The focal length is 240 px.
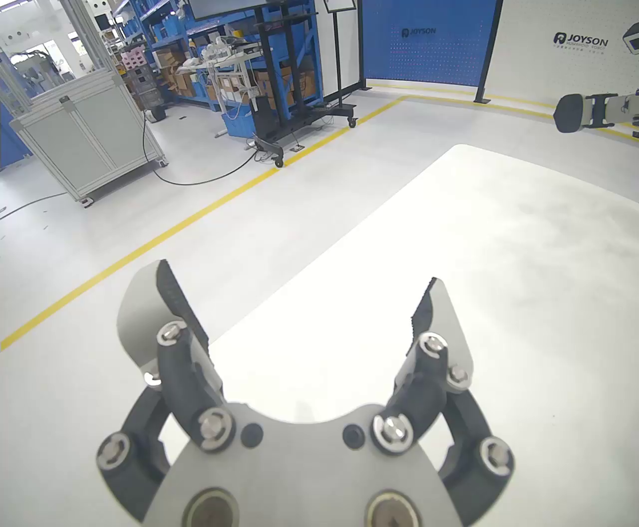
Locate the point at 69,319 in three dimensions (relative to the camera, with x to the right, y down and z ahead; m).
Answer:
(-1.404, 0.304, 1.334)

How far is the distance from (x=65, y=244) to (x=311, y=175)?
2.143 meters

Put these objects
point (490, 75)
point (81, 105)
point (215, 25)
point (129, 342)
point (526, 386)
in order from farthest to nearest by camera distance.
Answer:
1. point (215, 25)
2. point (490, 75)
3. point (81, 105)
4. point (526, 386)
5. point (129, 342)

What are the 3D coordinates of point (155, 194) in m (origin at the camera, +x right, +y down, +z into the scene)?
(-1.406, -0.686, 2.183)

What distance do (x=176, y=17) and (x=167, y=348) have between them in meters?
4.754

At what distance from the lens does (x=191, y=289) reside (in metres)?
1.331

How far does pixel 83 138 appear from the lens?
6.759ft

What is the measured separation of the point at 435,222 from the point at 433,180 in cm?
16.6

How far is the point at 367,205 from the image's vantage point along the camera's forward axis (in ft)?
5.120

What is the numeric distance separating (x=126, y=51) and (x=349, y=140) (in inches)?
177.10

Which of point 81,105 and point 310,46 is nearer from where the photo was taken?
point 81,105

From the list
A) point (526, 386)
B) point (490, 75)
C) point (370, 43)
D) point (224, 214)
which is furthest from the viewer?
point (370, 43)

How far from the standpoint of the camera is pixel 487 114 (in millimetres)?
2205

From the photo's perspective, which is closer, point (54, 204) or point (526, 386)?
point (526, 386)

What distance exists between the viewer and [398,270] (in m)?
0.441

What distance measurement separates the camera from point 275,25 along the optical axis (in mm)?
1786

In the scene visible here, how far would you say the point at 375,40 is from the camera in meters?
2.779

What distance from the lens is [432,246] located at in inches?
18.45

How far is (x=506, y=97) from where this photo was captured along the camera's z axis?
224.8 cm

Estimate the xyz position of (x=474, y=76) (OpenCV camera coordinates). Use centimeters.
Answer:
(176.1, -200.1, 232.7)

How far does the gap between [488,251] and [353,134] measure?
88.99 inches

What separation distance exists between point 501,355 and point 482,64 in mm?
3241

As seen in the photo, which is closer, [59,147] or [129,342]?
[129,342]
